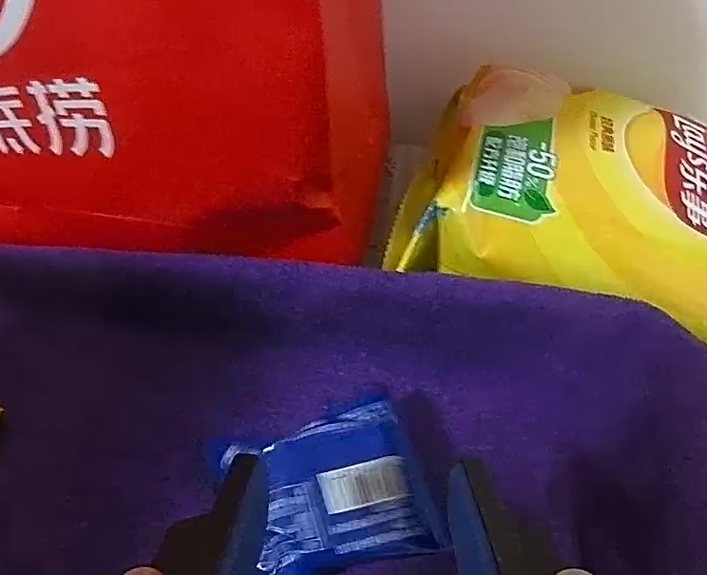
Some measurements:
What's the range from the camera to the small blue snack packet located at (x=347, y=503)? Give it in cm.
15.1
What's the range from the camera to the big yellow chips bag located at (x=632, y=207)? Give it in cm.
18.2
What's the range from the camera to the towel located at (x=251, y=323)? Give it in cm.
18.8
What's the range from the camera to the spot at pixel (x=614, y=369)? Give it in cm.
16.2
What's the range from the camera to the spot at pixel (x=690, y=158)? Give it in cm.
19.4
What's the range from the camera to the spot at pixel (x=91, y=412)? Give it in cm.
18.4
